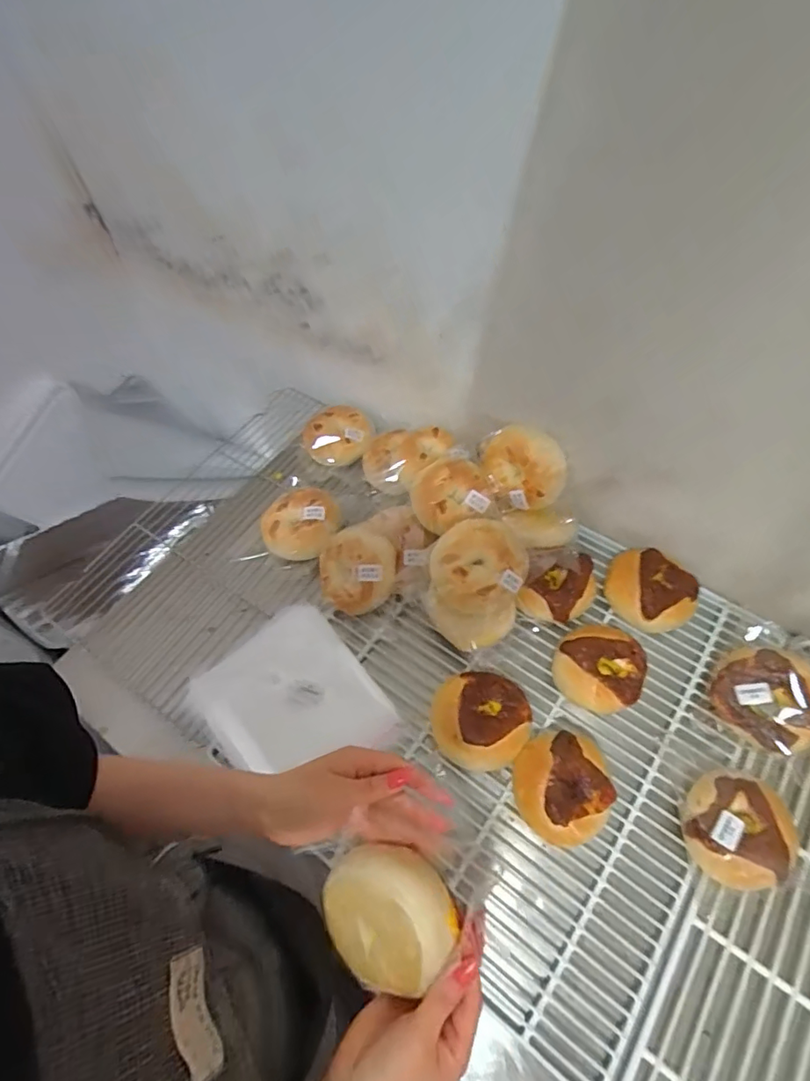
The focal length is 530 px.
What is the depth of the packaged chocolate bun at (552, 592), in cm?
68.2
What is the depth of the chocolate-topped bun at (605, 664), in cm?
63.2
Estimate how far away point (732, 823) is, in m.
0.515
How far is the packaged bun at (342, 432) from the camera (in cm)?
84.9
